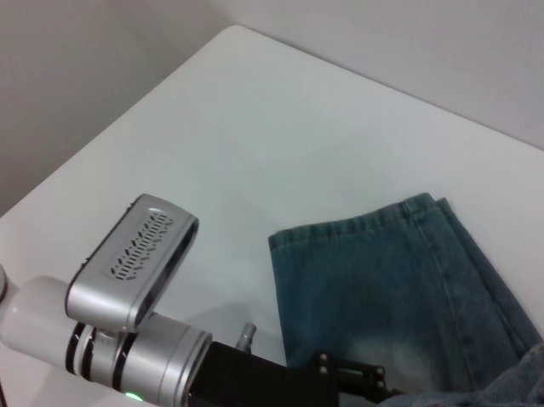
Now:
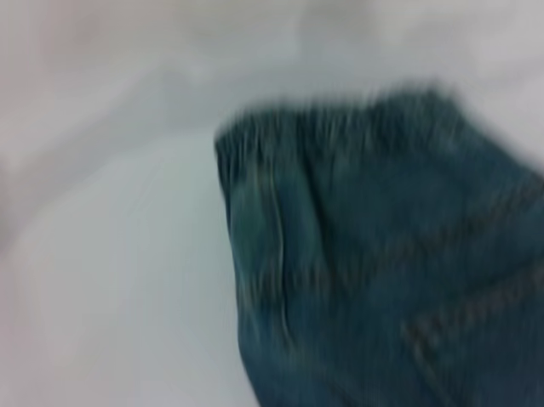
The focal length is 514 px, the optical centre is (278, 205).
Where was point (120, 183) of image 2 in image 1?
[172, 310]
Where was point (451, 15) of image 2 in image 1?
[381, 136]
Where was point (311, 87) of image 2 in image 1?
[293, 209]
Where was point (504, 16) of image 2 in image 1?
[417, 129]
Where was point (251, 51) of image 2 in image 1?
[246, 189]
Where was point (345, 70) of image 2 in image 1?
[315, 191]
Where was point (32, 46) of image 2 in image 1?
[85, 217]
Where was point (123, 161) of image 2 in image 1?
[171, 293]
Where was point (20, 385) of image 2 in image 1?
out of view
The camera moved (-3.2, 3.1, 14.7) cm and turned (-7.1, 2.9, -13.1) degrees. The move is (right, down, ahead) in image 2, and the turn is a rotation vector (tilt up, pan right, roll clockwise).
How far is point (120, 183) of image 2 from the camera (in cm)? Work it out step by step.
Same point in image 1: (172, 310)
Lens distortion: small
Without the rotation = (172, 310) rotated by (7.1, -2.9, 13.1) degrees = (133, 217)
Parallax in y = 217 - 183 = 34 px
Pixels from centre = 217 - 205 = 12 px
Depth = (focal length * move down - pixels from centre * move ahead) / parallax = (514 * 3.1 - 12 * 14.7) / 34 = (1593.4 - 176.4) / 34 = 1417 / 34 = 41.7 cm
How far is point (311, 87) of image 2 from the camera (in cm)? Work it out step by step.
Same point in image 1: (293, 209)
Lens distortion: small
Without the rotation = (293, 209) rotated by (7.1, -2.9, 13.1) degrees = (273, 146)
Parallax in y = 146 - 87 = 59 px
Pixels from centre = 146 - 205 = -59 px
Depth = (focal length * move down - pixels from centre * move ahead) / parallax = (514 * 3.1 - (-59) * 14.7) / 59 = (1593.4 - (-867.3)) / 59 = 2460.7 / 59 = 41.7 cm
